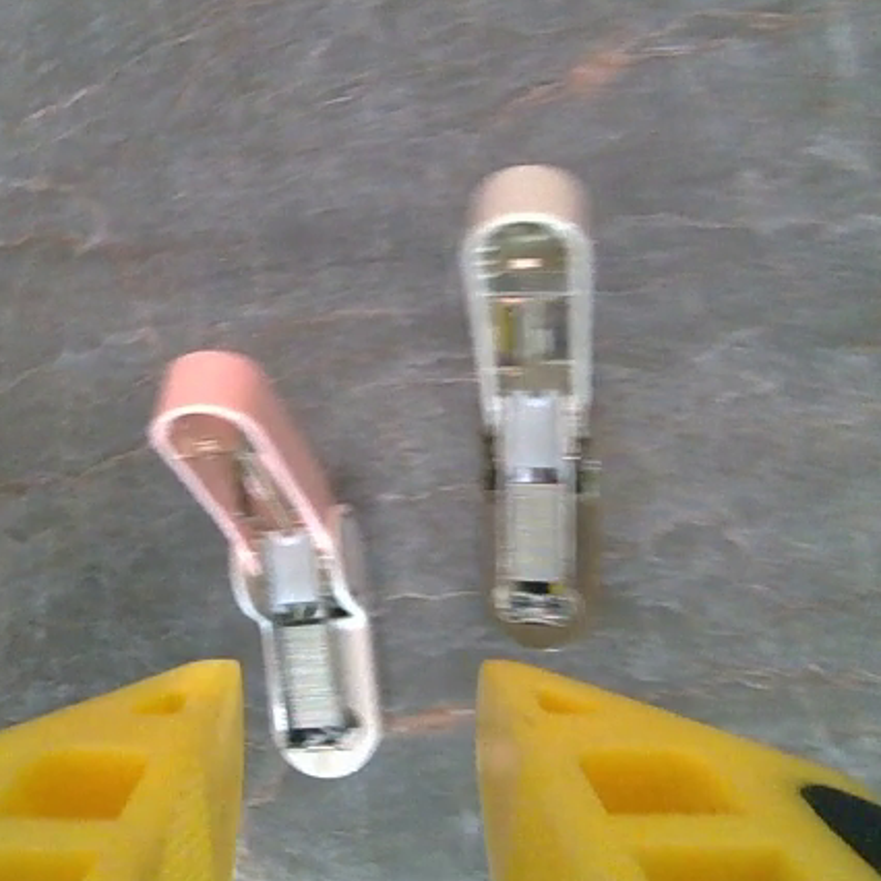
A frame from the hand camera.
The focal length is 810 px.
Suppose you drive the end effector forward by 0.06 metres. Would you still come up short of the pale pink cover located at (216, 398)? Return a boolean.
True

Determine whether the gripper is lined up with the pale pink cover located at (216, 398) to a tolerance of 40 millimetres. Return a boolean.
True

